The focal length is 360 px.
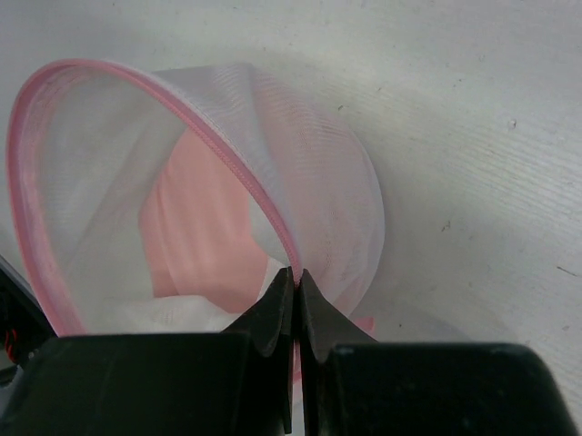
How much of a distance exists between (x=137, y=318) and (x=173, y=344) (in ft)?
0.642

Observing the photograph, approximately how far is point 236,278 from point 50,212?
11.1cm

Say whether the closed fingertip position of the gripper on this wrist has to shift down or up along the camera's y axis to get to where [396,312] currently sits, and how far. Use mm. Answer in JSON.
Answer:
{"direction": "down", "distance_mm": 37}

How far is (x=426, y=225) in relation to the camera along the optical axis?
8.41 inches

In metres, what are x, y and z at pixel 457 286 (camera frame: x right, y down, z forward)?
(0.093, 0.037, 0.207)

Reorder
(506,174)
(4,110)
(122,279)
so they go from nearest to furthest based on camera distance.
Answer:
(506,174)
(122,279)
(4,110)

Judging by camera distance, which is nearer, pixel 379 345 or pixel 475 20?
pixel 379 345

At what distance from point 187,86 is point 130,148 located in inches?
3.49

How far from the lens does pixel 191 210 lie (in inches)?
9.26

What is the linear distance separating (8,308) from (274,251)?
38.2cm

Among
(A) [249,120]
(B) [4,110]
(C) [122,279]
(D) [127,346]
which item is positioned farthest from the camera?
(B) [4,110]

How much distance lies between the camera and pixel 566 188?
181 millimetres

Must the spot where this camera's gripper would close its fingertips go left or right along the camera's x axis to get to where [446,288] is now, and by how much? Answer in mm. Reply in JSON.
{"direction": "right", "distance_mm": 89}

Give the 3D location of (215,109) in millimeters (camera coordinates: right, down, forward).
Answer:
(-32, -44, 138)

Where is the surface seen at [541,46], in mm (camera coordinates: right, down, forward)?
(127, -92, 184)

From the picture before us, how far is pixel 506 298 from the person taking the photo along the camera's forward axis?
0.196 m

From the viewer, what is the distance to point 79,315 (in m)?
0.196

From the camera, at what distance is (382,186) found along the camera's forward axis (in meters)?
0.225

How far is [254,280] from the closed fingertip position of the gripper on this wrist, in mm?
88

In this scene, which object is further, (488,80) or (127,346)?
(488,80)

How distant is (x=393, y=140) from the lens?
0.220m

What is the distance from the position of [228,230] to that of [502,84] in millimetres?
180

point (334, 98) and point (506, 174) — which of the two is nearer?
point (506, 174)

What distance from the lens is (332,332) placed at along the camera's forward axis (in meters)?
0.081

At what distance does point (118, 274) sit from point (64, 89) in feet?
0.355

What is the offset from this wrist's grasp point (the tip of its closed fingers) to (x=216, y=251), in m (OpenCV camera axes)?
(-0.052, 0.000, 0.084)

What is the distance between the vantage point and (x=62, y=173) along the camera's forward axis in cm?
19.0
